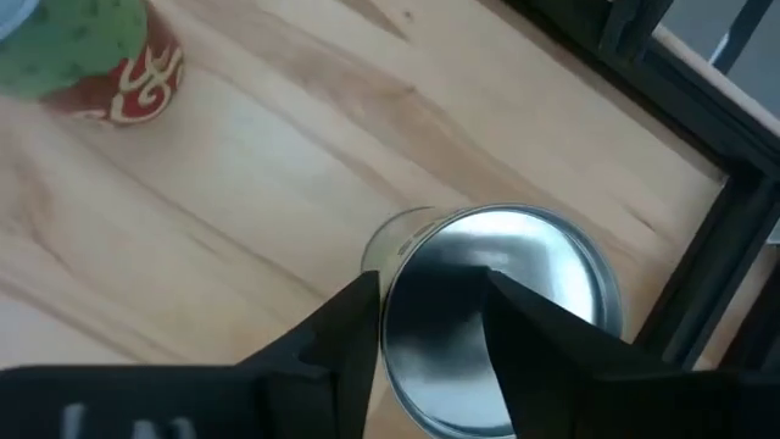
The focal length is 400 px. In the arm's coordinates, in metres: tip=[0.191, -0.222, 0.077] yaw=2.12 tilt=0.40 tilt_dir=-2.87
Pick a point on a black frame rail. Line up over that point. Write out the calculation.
Black frame rail: at (701, 261)
Where the gripper would land: (432, 286)
Error right in the picture ~ 0.171 m
Error up in the picture ~ -0.003 m
Picture right, in the arm's axes = (cos(yaw), sin(yaw)) = (cos(2.12), sin(2.12)) = (-0.522, 0.853)
Picture up, in the arm's axes = (-sin(yaw), cos(yaw)) = (-0.853, -0.522)
Move = error right * picture right + error up * picture up = 0.171 * (-0.522, 0.853) + (-0.003) * (-0.853, -0.522) = (-0.087, 0.147) m
Target = tip + move = (0.191, -0.222) + (-0.087, 0.147) = (0.104, -0.075) m
Distance to move = sqrt((-0.087)**2 + 0.147**2) = 0.171 m
Lined up already (within 0.02 m)? 0.171 >= 0.02, so no
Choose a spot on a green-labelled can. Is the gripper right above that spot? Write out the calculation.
Green-labelled can: at (536, 261)
Where the gripper would land: (432, 286)
Error right in the picture ~ 0.031 m
Error up in the picture ~ 0.007 m
Picture right, in the arm's axes = (cos(yaw), sin(yaw)) = (cos(2.12), sin(2.12)) = (-0.522, 0.853)
Picture up, in the arm's axes = (-sin(yaw), cos(yaw)) = (-0.853, -0.522)
Move = error right * picture right + error up * picture up = 0.031 * (-0.522, 0.853) + 0.007 * (-0.853, -0.522) = (-0.022, 0.023) m
Target = tip + move = (0.191, -0.222) + (-0.022, 0.023) = (0.169, -0.199) m
Distance to move = sqrt((-0.022)**2 + 0.023**2) = 0.032 m
Lined up (within 0.02 m)? 0.032 >= 0.02, so no
